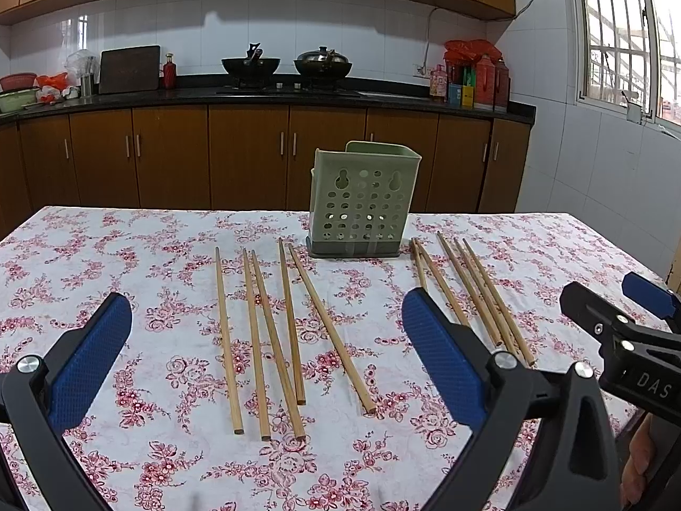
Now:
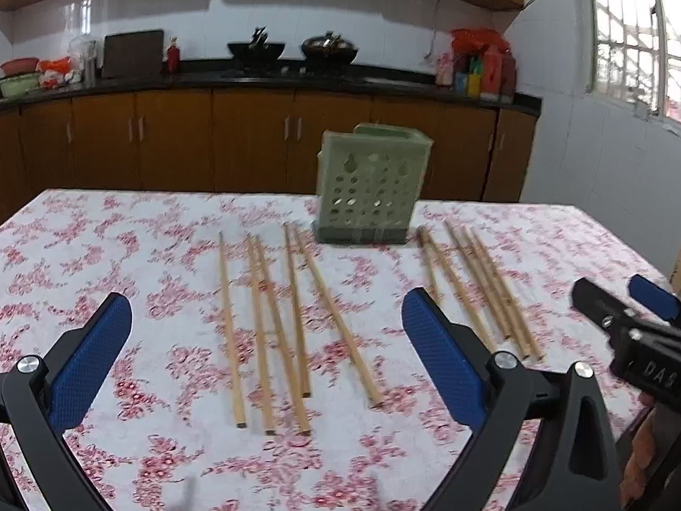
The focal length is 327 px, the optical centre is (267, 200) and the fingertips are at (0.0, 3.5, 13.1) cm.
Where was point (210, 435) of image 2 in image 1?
[209, 441]
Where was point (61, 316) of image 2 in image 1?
[63, 329]
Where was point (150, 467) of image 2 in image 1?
[151, 472]
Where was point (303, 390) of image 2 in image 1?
[298, 397]
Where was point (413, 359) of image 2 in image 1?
[406, 366]
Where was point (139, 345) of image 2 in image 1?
[140, 356]
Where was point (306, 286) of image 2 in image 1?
[301, 299]
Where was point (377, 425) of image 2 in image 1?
[369, 431]
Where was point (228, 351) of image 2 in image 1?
[225, 361]
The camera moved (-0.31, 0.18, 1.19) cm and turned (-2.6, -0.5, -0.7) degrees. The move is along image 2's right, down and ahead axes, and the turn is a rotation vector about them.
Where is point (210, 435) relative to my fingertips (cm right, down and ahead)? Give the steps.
Match in image 1: (209, 441)
Lens distortion: too large to triangulate
Depth by eye: about 17.2 cm
Right of the camera: about -3.7 cm
Down from the camera: about 15.5 cm
From the fingertips = (right, down, depth) - fingertips = (-3.7, 15.5, 17.2) - (0.0, 3.5, 13.1) = (-3.7, 12.0, 4.1) cm
Would the fingertips close on that exact spot? no
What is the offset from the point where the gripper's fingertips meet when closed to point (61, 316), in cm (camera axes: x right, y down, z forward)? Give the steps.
Match in image 1: (63, 329)
Lens distortion: too large to triangulate
Depth by eye: about 25.2 cm
Right of the camera: about -19.7 cm
Down from the camera: about 11.1 cm
From the fingertips = (right, down, depth) - fingertips = (-19.7, 11.1, 25.2) - (0.0, 3.5, 13.1) = (-19.7, 7.6, 12.1) cm
Would the fingertips close on that exact spot? no
